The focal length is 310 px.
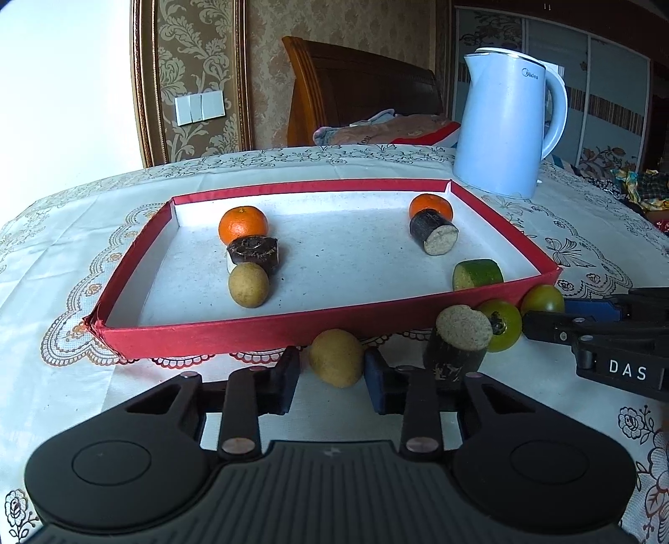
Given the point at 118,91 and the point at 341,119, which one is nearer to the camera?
the point at 118,91

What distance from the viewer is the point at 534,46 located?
2.149m

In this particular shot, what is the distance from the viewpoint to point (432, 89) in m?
2.174

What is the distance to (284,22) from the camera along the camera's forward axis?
93.5 centimetres

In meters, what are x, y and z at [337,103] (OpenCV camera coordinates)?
(0.026, -0.752, 1.202)

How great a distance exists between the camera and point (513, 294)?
0.186 metres

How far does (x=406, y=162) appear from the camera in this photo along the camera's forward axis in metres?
0.521

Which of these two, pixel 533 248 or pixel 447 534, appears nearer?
pixel 447 534

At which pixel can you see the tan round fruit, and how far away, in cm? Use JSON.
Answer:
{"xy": [337, 356], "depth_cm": 14.8}

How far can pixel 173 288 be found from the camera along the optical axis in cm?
22.2

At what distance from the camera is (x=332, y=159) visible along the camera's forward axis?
20.30 inches

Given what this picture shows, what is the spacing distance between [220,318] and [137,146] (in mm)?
781

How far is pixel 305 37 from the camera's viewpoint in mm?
1056

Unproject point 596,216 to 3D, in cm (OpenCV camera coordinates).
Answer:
(45.5, -10.6, 38.4)

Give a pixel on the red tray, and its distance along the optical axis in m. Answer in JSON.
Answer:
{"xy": [218, 335], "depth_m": 0.156}

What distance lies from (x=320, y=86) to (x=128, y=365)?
1.246m

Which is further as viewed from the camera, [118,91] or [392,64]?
[392,64]

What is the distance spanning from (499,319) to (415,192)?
0.689 feet

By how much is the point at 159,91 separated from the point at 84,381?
84.0 centimetres
